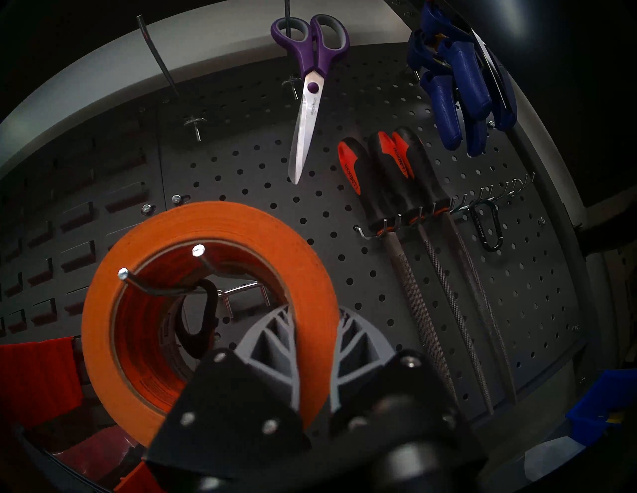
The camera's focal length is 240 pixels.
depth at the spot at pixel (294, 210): 10.1 inches.
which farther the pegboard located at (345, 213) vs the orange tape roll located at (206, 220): The pegboard.
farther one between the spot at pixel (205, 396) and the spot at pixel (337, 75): The spot at pixel (337, 75).
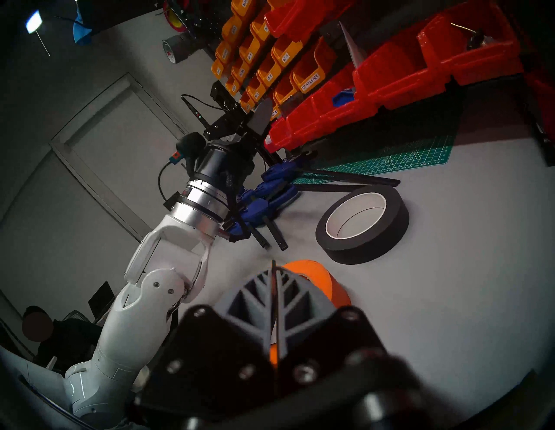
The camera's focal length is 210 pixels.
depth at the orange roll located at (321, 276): 7.5 inches.
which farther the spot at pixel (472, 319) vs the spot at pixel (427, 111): The spot at pixel (427, 111).
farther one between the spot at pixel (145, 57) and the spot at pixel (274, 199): The spot at pixel (145, 57).
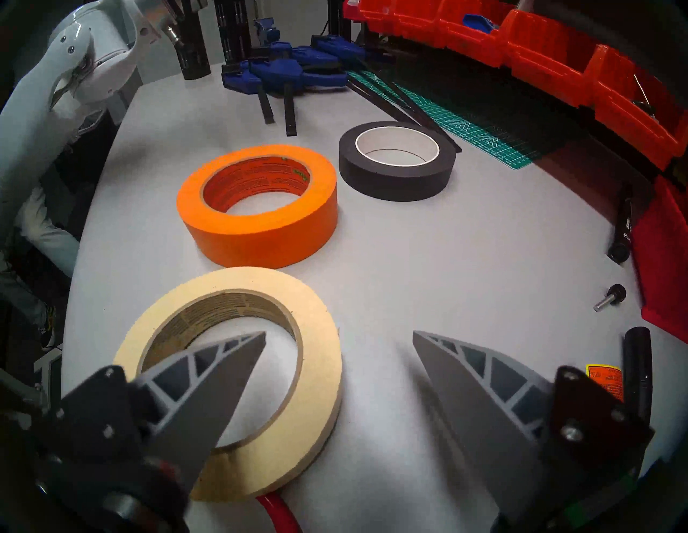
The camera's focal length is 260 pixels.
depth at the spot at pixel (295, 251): 7.0 inches.
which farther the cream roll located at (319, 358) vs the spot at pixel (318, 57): The spot at pixel (318, 57).
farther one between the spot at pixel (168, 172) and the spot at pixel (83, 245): The spot at pixel (168, 172).
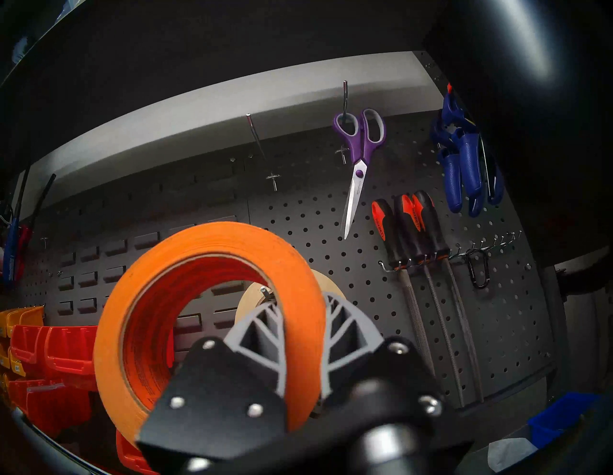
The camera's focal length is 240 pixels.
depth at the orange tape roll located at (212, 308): 13.8 inches.
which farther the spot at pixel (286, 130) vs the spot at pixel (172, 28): The spot at pixel (286, 130).
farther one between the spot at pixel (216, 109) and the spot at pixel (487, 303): The spot at pixel (216, 109).
